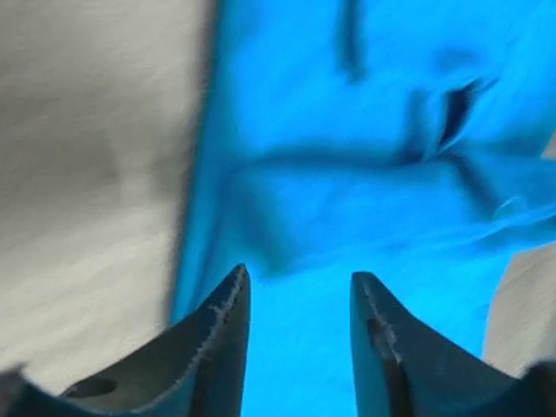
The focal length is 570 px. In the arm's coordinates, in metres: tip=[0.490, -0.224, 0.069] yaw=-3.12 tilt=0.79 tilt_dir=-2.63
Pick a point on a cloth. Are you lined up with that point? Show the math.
Cloth: pixel (410, 0)
Going straight down, the gripper lands at: (207, 211)
Error right in the picture ≈ 0.080 m
Error up in the picture ≈ 0.054 m
Picture right, in the arm's axes = (cos(yaw), sin(yaw)) = (cos(-3.12), sin(-3.12)) = (-1.000, -0.022)
Picture up, in the arm's axes = (-sin(yaw), cos(yaw)) = (0.022, -1.000)
Move = error right × picture right + error up × picture up = 0.080 × (-1.000, -0.022) + 0.054 × (0.022, -1.000) = (-0.079, -0.056) m
Goal = tip + move = (0.490, -0.224) + (-0.079, -0.056) = (0.411, -0.280) m
Length of the move = √((-0.079)² + (-0.056)²) = 0.097 m
Lined up (within 0.02 m)? 0.097 ≥ 0.02, so no
